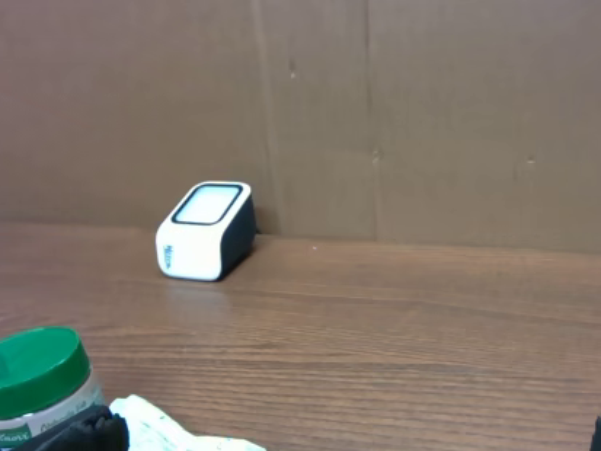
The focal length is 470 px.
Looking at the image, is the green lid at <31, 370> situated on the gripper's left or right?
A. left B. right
A
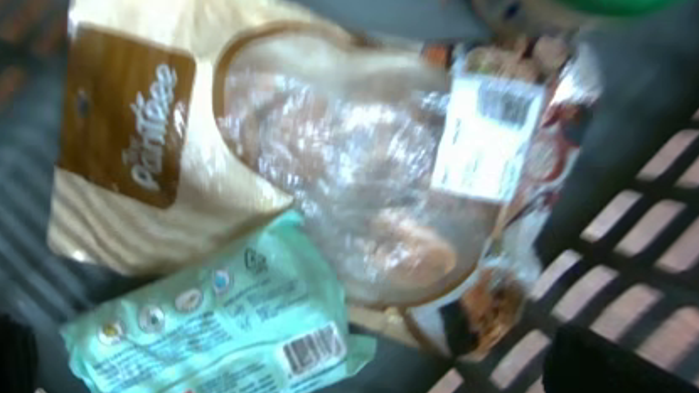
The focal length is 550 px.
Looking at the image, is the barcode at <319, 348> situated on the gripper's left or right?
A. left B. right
B
